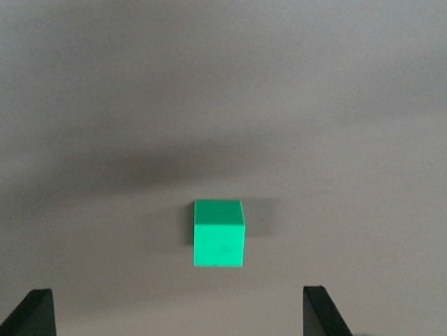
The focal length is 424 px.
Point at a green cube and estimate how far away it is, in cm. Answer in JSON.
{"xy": [219, 235], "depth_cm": 29.3}
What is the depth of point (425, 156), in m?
0.310
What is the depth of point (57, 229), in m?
0.327
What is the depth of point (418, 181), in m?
0.318
